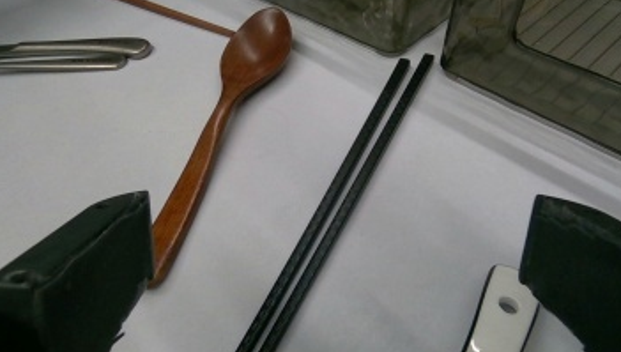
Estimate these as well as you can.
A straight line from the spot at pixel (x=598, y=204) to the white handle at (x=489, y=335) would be 7.9 centimeters long.
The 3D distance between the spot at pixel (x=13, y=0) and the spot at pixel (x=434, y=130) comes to 40.1 centimeters.
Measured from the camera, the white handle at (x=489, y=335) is 12.1 centimeters away.
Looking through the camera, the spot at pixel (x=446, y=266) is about 14.7 centimeters away.
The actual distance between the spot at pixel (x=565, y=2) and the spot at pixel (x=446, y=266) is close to 17.8 centimeters.
